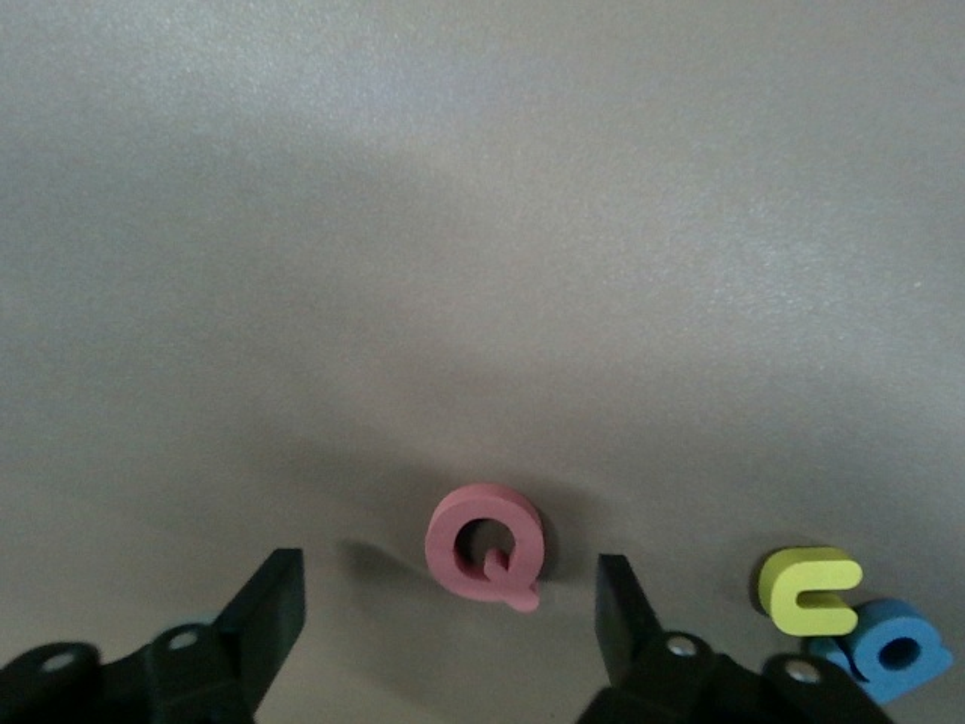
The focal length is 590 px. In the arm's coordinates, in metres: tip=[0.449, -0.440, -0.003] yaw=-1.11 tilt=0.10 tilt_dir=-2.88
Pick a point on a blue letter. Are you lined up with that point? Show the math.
Blue letter: at (894, 649)
Where the gripper would land: (450, 589)
Gap right in the image ≈ 0.126 m
Gap up in the image ≈ -0.020 m
Image right, in the arm's axes = (cos(yaw), sin(yaw)) = (cos(-1.11), sin(-1.11)) = (0.445, -0.896)
Image up, in the arm's axes = (-sin(yaw), cos(yaw)) = (0.896, 0.445)
Move = gap right × image right + gap up × image up = 0.126 × (0.445, -0.896) + (-0.020) × (0.896, 0.445) = (0.038, -0.122) m
New position = tip + move = (0.449, -0.440) + (0.038, -0.122) = (0.487, -0.562) m
Distance to move = √(0.038² + (-0.122)²) = 0.128 m
Lined up (within 0.02 m)? 0.128 ≥ 0.02, so no
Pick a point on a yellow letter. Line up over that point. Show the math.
Yellow letter: at (808, 587)
Where the gripper would land: (450, 589)
Gap right in the image ≈ 0.097 m
Gap up in the image ≈ 0.003 m
Image right, in the arm's axes = (cos(yaw), sin(yaw)) = (cos(-1.11), sin(-1.11)) = (0.445, -0.896)
Image up, in the arm's axes = (-sin(yaw), cos(yaw)) = (0.896, 0.445)
Move = gap right × image right + gap up × image up = 0.097 × (0.445, -0.896) + 0.003 × (0.896, 0.445) = (0.046, -0.086) m
New position = tip + move = (0.449, -0.440) + (0.046, -0.086) = (0.495, -0.526) m
Distance to move = √(0.046² + (-0.086)²) = 0.098 m
Lined up before the move (within 0.02 m)? 0.098 ≥ 0.02, so no
